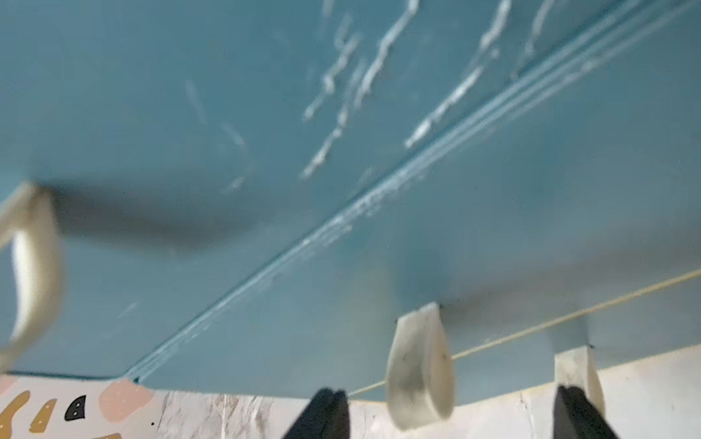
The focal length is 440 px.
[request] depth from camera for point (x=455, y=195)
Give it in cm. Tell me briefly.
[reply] Approximately 6.6 centimetres.
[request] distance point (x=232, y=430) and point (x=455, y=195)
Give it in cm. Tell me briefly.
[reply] Close to 44.0 centimetres.
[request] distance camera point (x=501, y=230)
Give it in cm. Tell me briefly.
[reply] Somewhere near 7.4 centimetres.
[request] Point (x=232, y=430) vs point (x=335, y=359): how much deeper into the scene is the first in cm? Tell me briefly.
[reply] Just about 31.3 centimetres.
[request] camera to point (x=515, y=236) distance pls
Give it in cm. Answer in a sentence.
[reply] I'd estimate 7.6 centimetres.
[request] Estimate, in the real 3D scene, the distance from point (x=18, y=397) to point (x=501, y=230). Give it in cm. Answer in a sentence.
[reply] I'd say 70.1 centimetres.
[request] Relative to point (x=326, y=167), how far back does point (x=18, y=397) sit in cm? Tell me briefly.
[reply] Around 56.8 centimetres, I think.
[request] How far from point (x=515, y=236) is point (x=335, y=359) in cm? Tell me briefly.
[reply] approx 8.1 centimetres
